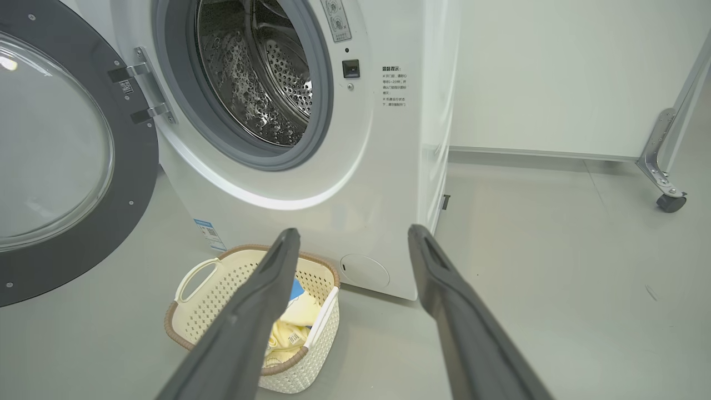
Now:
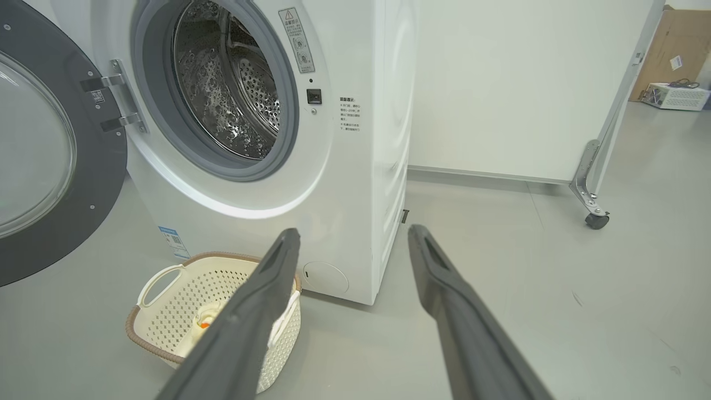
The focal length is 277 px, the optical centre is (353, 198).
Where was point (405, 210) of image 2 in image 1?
[446, 195]
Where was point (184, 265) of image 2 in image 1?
[220, 259]
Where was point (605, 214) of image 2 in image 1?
[682, 195]
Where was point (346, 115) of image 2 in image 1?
[389, 88]
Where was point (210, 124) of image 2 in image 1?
[239, 111]
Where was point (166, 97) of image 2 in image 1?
[192, 84]
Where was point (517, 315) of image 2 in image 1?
[583, 313]
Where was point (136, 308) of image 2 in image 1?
[174, 303]
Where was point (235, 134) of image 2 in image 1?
[265, 121]
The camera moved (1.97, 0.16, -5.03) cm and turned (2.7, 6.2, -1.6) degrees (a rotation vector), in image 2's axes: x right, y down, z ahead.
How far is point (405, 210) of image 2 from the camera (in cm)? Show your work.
Match in image 1: (446, 195)
Lens distortion: small
Corrected for the turn = (446, 195) rotated by (-2.7, -6.2, 1.6) degrees = (414, 210)
Parallax in x = 414 - 405 = 9 px, too small to triangulate
Depth ≈ 97.8 cm
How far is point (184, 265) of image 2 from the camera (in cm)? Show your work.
Match in image 1: (220, 259)
Lens distortion: small
Corrected for the turn = (220, 259) rotated by (-2.7, -6.2, 1.6) degrees = (177, 273)
Parallax in y = 273 - 265 = 8 px, too small to triangulate
Depth ≈ 58.7 cm
